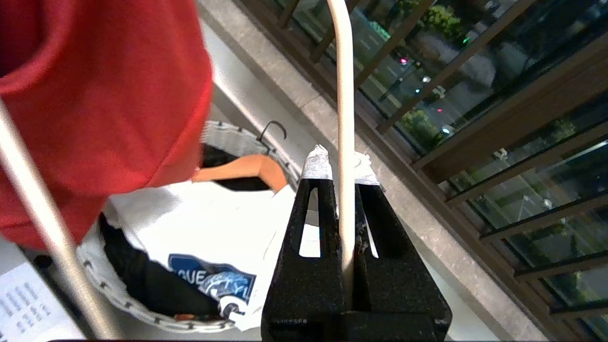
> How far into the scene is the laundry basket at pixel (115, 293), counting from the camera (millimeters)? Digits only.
428
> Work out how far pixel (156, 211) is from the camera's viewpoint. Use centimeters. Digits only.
48.8
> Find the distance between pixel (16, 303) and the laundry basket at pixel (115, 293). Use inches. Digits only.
5.4
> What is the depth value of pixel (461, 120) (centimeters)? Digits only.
75.0
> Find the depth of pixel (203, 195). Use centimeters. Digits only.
51.2
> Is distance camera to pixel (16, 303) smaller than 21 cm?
No.
